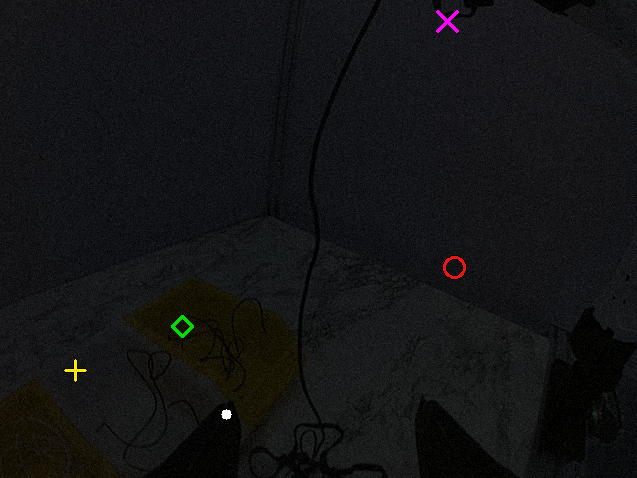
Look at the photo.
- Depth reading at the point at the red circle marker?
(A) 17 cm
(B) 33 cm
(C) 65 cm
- (C) 65 cm
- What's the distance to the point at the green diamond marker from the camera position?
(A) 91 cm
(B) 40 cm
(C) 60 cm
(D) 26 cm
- (B) 40 cm
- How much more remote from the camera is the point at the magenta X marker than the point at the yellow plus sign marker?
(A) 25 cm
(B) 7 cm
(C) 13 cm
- (A) 25 cm
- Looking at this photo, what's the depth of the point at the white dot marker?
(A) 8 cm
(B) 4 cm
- (A) 8 cm
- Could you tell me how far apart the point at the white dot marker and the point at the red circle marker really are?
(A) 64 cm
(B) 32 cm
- (A) 64 cm
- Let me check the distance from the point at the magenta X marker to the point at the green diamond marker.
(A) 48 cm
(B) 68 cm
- (B) 68 cm
